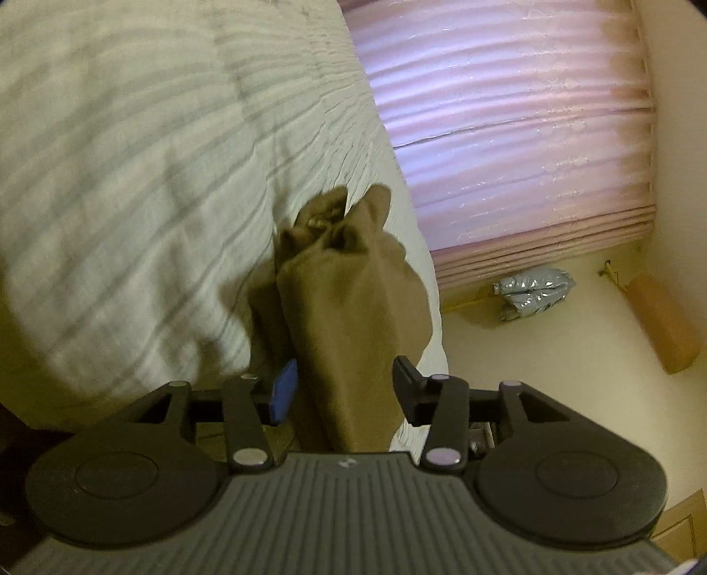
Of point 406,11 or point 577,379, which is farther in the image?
point 577,379

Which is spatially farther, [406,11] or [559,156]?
[559,156]

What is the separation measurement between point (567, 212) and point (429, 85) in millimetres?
1255

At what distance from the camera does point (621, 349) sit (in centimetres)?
176.3

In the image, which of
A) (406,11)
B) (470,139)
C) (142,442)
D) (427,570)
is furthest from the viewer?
(470,139)

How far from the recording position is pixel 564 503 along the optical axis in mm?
41

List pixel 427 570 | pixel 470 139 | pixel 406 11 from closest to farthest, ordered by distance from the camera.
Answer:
1. pixel 427 570
2. pixel 406 11
3. pixel 470 139

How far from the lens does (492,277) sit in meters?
2.026

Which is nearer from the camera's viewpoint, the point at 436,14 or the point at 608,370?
the point at 436,14

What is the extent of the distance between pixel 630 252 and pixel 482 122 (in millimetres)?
1976

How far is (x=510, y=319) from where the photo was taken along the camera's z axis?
215.8cm

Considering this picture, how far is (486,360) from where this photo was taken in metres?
2.101

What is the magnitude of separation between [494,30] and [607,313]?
6.798 feet

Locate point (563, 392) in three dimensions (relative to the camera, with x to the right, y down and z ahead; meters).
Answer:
(1.374, 0.657, 1.784)

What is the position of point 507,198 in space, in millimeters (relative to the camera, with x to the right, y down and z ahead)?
(896, -549, 1736)

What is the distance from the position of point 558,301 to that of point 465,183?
119.7 cm

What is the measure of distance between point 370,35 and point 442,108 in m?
0.507

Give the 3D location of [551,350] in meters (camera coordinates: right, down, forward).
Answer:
(1.376, 0.406, 1.981)

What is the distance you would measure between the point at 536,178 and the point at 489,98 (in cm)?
58.3

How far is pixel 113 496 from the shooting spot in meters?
0.040

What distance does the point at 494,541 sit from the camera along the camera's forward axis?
3.8cm

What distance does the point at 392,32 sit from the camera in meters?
1.163

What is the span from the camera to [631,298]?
1963 mm
